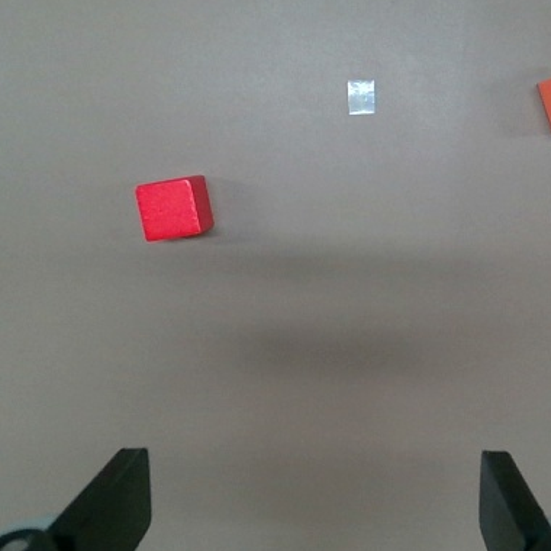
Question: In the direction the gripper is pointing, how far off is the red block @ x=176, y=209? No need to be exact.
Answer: 0.32m

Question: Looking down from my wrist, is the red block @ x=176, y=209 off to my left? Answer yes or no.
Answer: Yes

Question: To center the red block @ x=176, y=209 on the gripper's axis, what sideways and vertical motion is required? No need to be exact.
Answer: Left: 0.14m; up: 0.07m

